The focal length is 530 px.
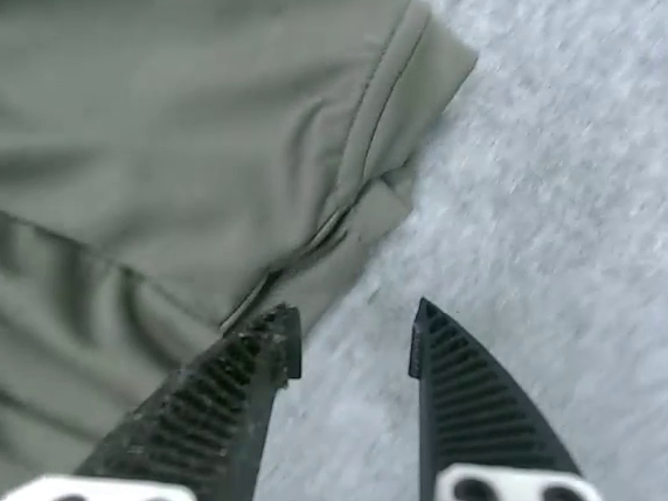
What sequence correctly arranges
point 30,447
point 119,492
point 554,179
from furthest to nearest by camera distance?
1. point 554,179
2. point 30,447
3. point 119,492

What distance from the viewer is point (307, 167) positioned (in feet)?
0.576

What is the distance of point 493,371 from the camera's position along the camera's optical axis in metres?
0.106

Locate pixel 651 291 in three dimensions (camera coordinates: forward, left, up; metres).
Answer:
(0.213, -0.127, -0.016)

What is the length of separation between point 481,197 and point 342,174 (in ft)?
0.173

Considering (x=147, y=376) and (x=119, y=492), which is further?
(x=147, y=376)

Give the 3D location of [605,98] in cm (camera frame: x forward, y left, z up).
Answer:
(20.1, -10.3, 5.8)

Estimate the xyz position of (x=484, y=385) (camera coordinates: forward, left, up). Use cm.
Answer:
(10.2, -2.9, -2.6)

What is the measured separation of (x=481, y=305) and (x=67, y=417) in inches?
5.65

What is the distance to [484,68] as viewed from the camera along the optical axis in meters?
0.186

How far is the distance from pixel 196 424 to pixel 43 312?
0.096 m

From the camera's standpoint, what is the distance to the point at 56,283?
16.2cm

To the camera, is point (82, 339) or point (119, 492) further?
point (82, 339)

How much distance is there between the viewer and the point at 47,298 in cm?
16.1

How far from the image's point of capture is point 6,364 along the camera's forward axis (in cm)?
16.0

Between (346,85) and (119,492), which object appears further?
(346,85)

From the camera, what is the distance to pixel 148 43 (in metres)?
0.162

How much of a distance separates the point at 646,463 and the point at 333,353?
0.145 m

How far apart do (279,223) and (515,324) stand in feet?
0.317

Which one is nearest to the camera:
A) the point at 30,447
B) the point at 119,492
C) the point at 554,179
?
the point at 119,492

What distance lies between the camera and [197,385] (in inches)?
3.95

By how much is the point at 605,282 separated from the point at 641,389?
0.049 m

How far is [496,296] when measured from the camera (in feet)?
0.644
